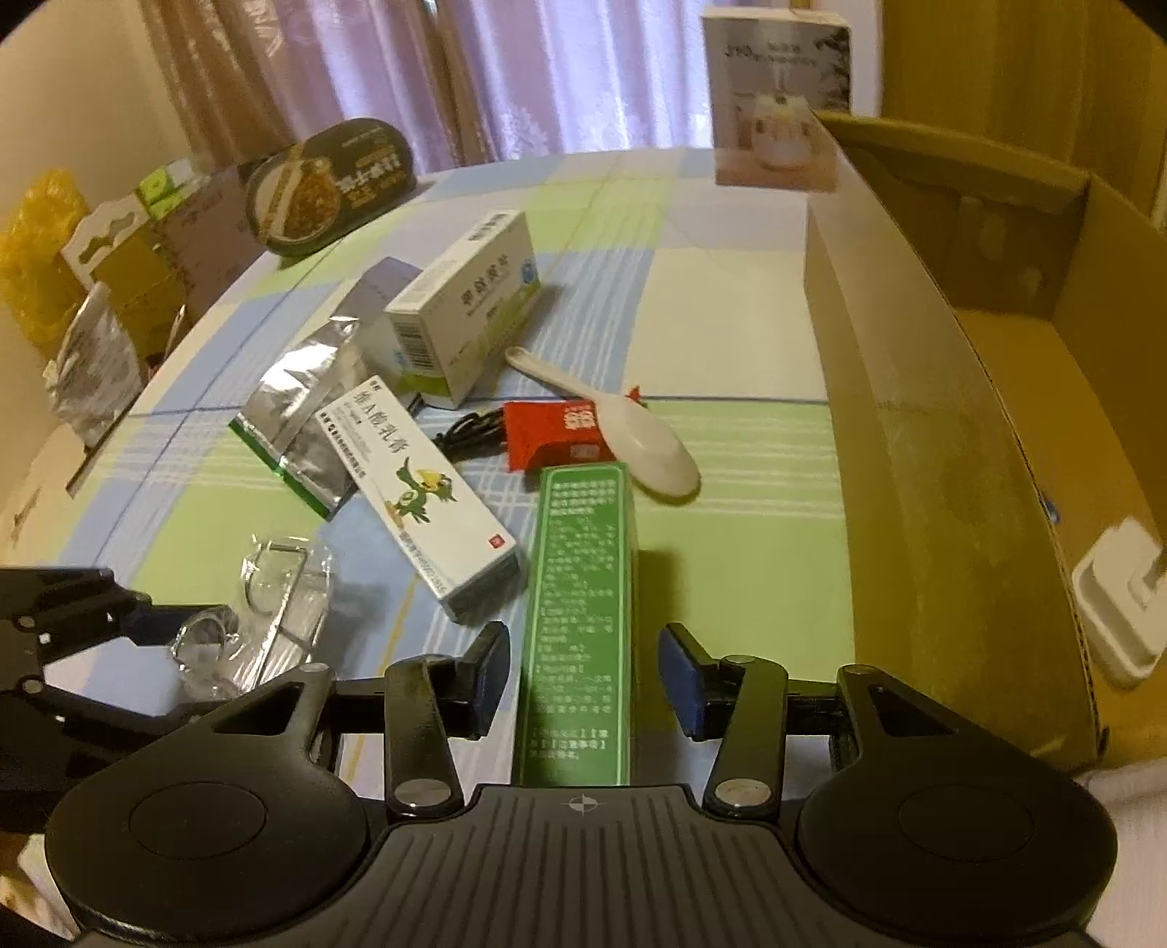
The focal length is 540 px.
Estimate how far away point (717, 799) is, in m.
0.056
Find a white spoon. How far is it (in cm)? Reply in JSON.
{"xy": [640, 437], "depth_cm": 24.8}
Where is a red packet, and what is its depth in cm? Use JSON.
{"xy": [553, 434], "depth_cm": 25.7}
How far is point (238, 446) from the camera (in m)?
0.330
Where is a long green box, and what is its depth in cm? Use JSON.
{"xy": [579, 619], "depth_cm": 12.8}
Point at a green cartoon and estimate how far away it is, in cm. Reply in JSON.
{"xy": [431, 496], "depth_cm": 22.4}
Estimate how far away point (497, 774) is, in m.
0.182
